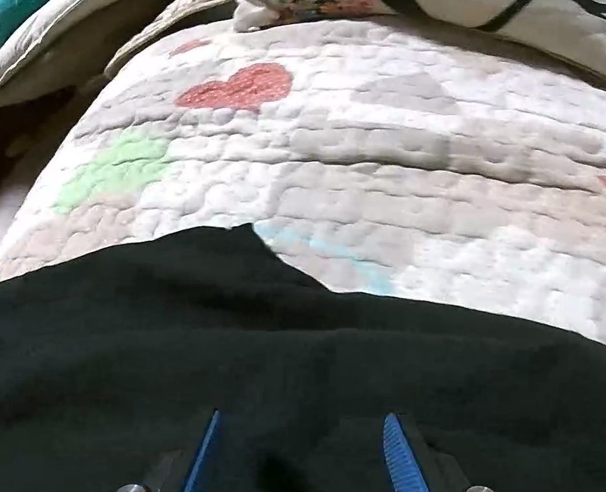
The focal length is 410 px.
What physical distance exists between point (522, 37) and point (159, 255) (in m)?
0.299

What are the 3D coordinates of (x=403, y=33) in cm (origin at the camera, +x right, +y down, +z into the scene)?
(8.2, -18.2, 30.2)

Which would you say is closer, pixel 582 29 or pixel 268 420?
pixel 268 420

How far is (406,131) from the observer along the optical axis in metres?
0.223

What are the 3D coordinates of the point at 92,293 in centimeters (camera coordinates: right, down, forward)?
(-10.9, 2.1, 18.8)

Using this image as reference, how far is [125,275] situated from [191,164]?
0.328ft

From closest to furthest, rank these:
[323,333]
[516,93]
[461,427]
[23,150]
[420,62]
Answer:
1. [461,427]
2. [323,333]
3. [516,93]
4. [420,62]
5. [23,150]

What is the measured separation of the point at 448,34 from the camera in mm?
291

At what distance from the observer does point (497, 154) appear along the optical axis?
20.6 centimetres

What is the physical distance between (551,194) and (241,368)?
185mm

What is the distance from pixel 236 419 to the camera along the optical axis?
137 mm

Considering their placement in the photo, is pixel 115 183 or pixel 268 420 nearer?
pixel 268 420

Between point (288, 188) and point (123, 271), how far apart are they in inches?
4.03

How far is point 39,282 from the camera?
7.95 inches

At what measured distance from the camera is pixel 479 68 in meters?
0.267

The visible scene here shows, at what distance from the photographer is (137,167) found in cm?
26.8

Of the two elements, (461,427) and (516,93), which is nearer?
(461,427)

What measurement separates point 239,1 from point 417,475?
425 mm

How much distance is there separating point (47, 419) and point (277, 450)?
11.5 centimetres

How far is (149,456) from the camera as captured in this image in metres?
0.135

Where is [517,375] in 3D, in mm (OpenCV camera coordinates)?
(76, 43, 122)

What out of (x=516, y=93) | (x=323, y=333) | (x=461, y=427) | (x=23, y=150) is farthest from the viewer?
(x=23, y=150)

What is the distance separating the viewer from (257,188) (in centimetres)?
23.7
